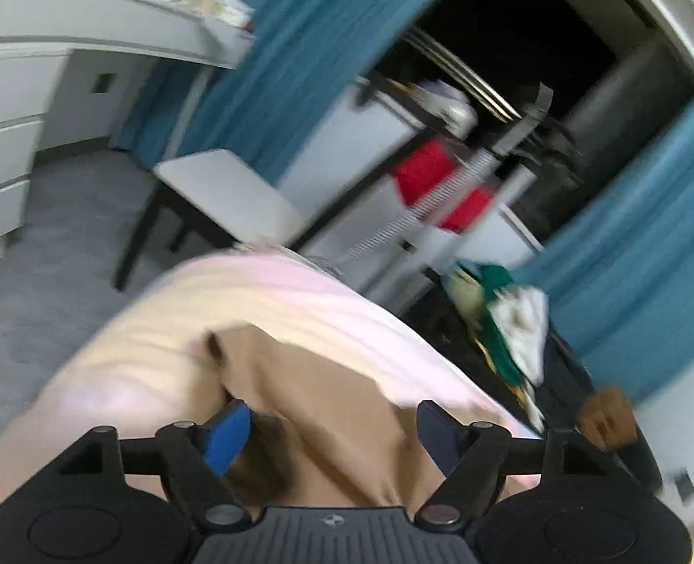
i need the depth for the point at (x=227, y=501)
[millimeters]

58 millimeters

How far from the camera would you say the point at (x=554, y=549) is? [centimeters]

4.1 centimeters

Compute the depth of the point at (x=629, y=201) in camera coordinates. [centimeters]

122.5 centimeters

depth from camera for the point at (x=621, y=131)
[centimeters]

118.1 centimeters

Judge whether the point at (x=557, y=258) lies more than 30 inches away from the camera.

Yes

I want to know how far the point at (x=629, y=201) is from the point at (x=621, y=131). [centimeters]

32.6 centimeters

